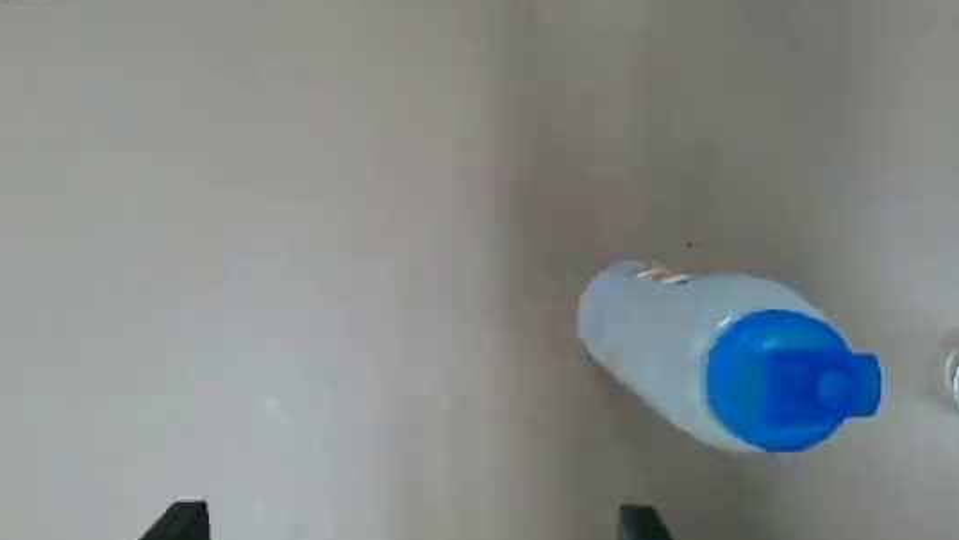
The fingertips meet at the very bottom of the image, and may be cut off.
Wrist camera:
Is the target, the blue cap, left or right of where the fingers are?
right
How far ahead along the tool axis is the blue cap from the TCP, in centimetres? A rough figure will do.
14
